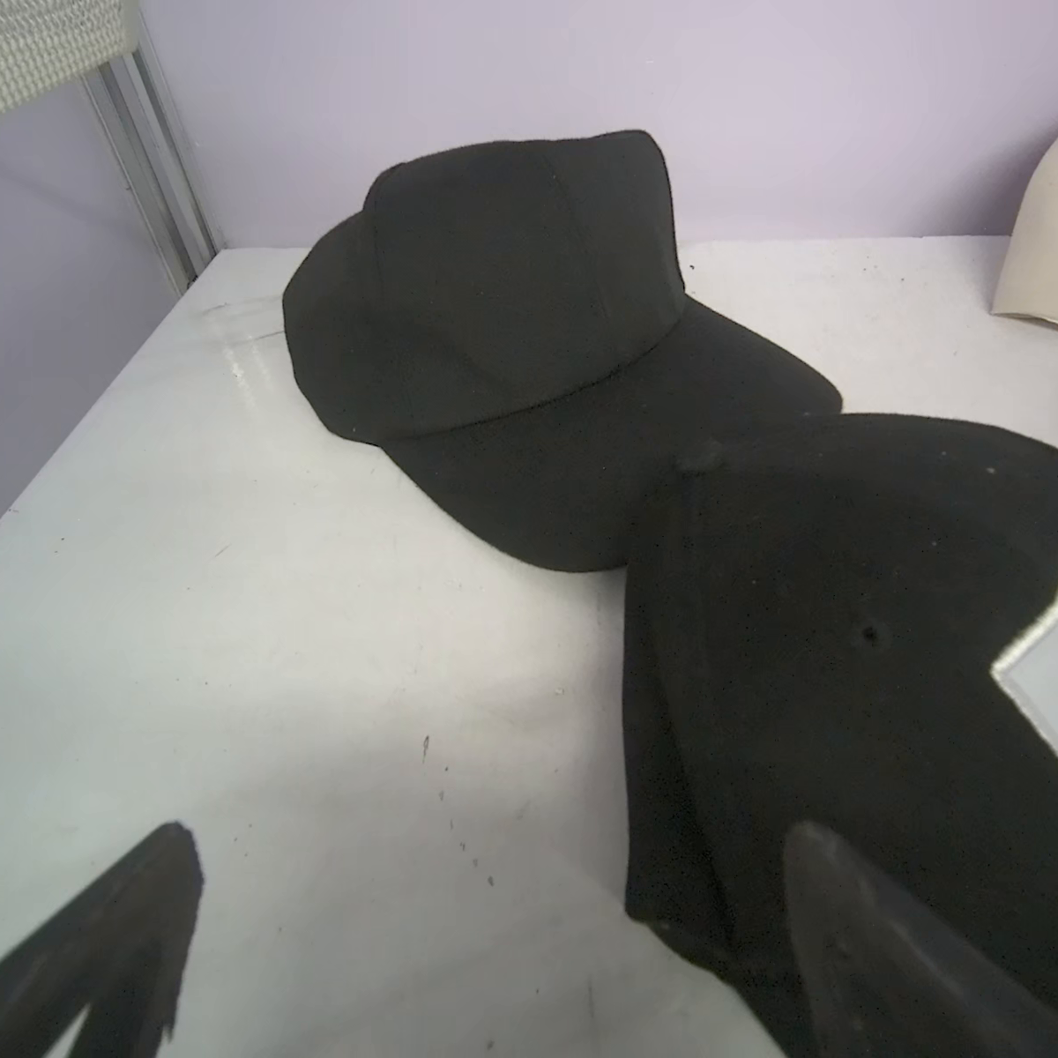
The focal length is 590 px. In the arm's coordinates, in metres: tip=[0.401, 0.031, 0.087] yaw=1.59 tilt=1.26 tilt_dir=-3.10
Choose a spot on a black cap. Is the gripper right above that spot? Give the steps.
Black cap: at (503, 343)
Spot straight below the gripper: (522, 961)
Error right in the image ≈ 0.002 m
Error up in the image ≈ 0.183 m
Image right, in the arm's axes = (cos(yaw), sin(yaw)) = (cos(1.59), sin(1.59)) = (-0.019, 1.000)
Image up, in the arm's axes = (-sin(yaw), cos(yaw)) = (-1.000, -0.019)
Move = error right × image right + error up × image up = 0.002 × (-0.019, 1.000) + 0.183 × (-1.000, -0.019) = (-0.183, -0.001) m
Goal = tip + move = (0.401, 0.031) + (-0.183, -0.001) = (0.218, 0.030) m
Distance to move = √((-0.183)² + (-0.001)²) = 0.183 m
Lined up (within 0.02 m)? 0.183 ≥ 0.02, so no
